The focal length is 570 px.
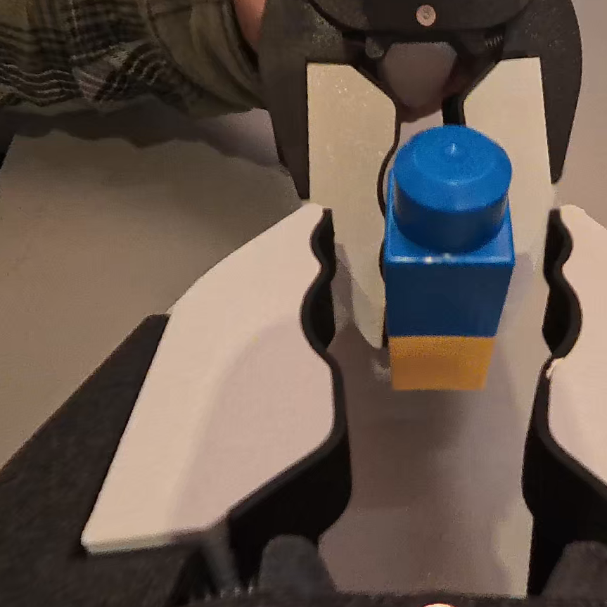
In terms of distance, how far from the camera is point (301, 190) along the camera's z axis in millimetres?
175

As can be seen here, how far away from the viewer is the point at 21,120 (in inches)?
17.15

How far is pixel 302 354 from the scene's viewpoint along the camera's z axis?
0.088 metres

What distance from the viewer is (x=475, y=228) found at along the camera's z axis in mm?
118

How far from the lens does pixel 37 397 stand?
13.36 inches

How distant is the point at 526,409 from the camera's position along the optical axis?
0.274 metres

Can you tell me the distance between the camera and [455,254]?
125 millimetres

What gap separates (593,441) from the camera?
0.067 meters

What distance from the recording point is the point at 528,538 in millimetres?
250
